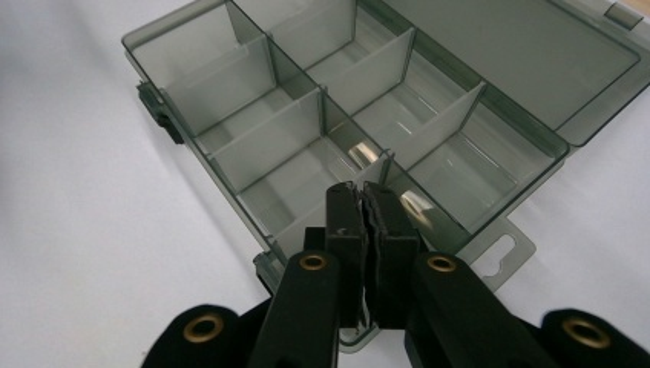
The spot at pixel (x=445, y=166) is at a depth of 18.6 centimetres.
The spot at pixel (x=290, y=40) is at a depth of 19.3 centimetres.
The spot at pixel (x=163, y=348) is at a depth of 5.1 centimetres.
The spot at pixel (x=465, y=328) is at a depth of 5.0 centimetres.
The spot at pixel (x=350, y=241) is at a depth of 7.0 centimetres.
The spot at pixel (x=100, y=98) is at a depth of 22.1 centimetres.
